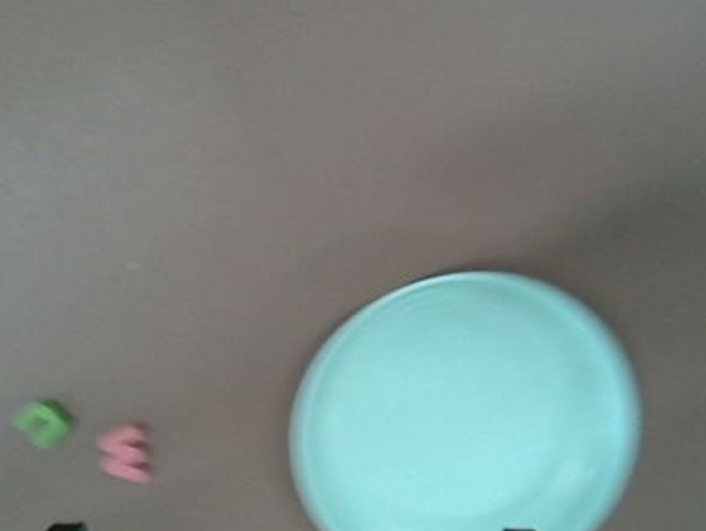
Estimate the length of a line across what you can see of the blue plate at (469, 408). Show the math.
Real size ~ 20.3 cm
Edge pixels: (292, 430), (638, 430)
Apparent size = 638 - 292 = 346 px
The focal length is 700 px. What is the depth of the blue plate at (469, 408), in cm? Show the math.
Depth = focal length * real size / apparent size = 700 * 20.3 / 346 = 41.1 cm
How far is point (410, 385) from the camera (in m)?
0.419
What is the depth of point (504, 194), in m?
0.401
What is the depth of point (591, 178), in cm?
40.0
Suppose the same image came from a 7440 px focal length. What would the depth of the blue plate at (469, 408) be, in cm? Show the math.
Depth = focal length * real size / apparent size = 7440 * 20.3 / 346 = 436.5 cm
